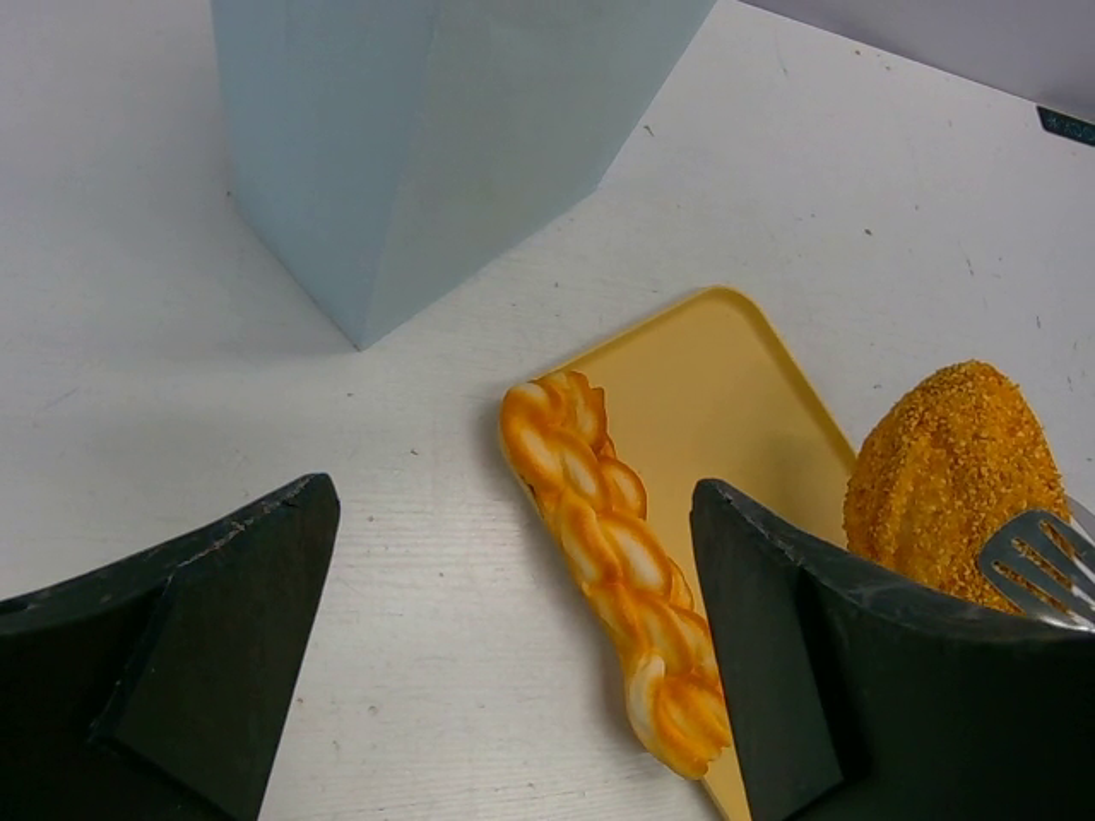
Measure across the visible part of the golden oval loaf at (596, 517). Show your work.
Actual size ~ 21.8 cm
Edges: (536, 381), (707, 767)
Size in pixels = sqrt((707 - 536)**2 + (767 - 381)**2) = 422 px
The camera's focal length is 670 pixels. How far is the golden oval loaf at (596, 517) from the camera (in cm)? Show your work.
Depth = focal length * actual size / size in pixels = 670 * 21.8 / 422 = 34.6 cm
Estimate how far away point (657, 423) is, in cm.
42.6
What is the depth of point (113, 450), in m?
0.32
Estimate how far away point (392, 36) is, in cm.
19.2
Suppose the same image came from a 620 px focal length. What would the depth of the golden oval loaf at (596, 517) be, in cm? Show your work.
Depth = focal length * actual size / size in pixels = 620 * 21.8 / 422 = 32.0 cm
